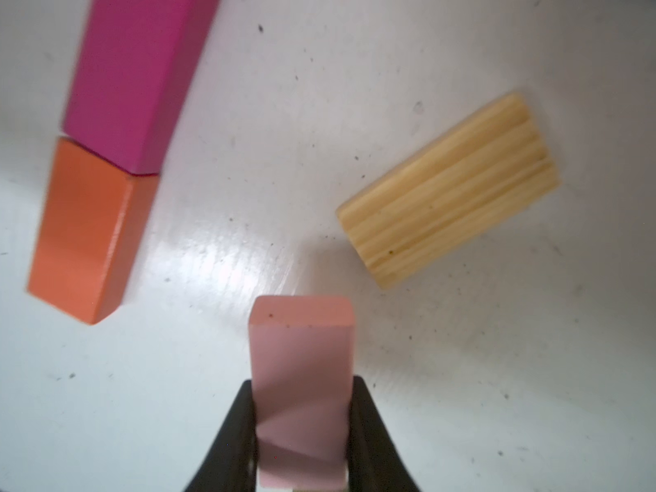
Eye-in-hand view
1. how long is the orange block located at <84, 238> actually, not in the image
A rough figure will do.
6 cm.
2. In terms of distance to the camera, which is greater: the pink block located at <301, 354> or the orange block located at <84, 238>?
The orange block.
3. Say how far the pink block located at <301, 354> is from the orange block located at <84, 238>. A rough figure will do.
9 cm.
